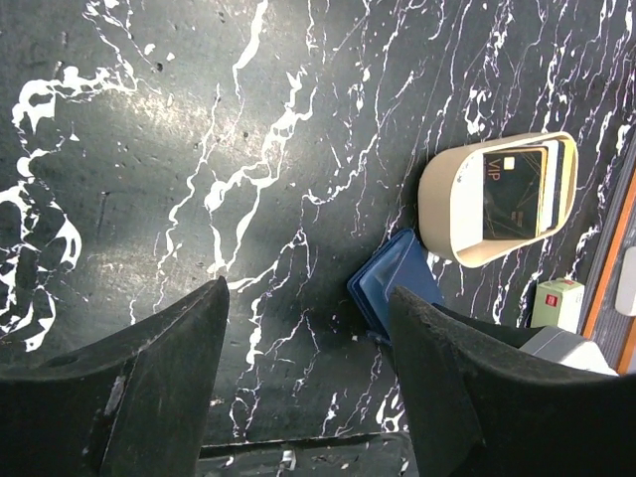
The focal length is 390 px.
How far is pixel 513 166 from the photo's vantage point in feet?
1.19

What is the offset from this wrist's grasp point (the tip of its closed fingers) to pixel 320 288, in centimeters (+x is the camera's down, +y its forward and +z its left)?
(1.9, 16.6, -1.0)

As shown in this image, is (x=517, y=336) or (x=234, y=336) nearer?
(x=517, y=336)

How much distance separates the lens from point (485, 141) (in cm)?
37.9

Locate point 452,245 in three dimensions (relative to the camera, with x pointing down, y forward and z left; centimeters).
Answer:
(0.4, 31.8, -11.6)

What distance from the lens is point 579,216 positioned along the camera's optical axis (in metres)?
0.50

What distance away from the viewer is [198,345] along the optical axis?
0.375 feet

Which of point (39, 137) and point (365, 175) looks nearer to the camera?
point (39, 137)

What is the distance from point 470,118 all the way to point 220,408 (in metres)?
0.33

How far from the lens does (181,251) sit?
252 millimetres

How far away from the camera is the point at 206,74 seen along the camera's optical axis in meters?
0.24

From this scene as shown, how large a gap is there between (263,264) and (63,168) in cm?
13.7

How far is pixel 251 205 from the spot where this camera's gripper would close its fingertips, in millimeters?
134

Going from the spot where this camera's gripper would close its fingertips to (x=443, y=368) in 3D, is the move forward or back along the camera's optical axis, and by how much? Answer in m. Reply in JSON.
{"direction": "back", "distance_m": 0.063}

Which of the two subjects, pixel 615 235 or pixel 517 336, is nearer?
pixel 517 336

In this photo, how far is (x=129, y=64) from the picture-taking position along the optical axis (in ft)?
0.70

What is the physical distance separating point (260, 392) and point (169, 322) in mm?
228

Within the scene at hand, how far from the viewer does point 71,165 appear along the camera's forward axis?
0.21 metres

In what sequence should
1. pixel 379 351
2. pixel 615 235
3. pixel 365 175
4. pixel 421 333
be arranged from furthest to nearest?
1. pixel 615 235
2. pixel 379 351
3. pixel 365 175
4. pixel 421 333

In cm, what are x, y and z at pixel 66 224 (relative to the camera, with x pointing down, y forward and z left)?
(-1.0, 21.6, 13.7)

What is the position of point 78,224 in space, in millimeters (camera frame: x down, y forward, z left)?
(-10, 219, 132)

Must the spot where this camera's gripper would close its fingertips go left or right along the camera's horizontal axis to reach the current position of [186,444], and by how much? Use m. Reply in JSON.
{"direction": "left", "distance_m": 0.032}

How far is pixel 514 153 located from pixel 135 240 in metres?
0.33

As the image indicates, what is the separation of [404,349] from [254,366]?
20.2cm

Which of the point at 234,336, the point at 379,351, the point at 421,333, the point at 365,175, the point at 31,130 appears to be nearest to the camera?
the point at 421,333

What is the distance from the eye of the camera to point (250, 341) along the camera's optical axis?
29.3cm

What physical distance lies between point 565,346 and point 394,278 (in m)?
0.16
